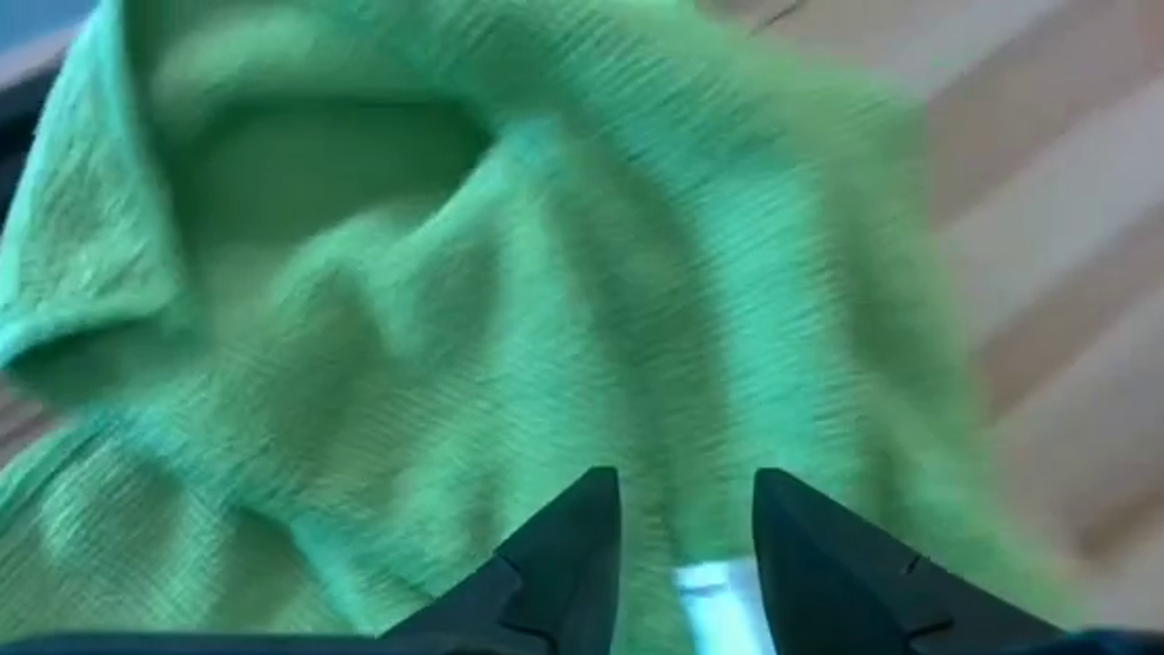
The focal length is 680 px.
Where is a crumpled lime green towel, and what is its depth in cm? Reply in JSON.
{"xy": [480, 274], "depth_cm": 11.3}
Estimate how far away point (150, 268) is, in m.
0.105
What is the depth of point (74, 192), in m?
0.106
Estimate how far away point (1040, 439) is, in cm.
15.2
